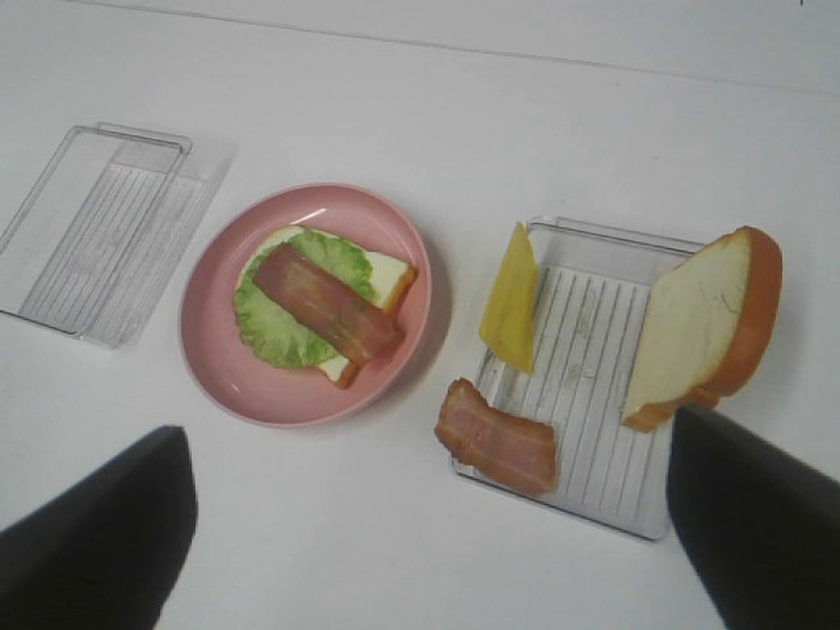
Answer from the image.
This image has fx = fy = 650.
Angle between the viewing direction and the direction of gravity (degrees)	26 deg
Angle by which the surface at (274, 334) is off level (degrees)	12 deg
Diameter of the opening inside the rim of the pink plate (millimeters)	198 millimetres
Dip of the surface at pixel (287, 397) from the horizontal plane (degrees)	10 deg
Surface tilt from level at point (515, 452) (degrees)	7 deg
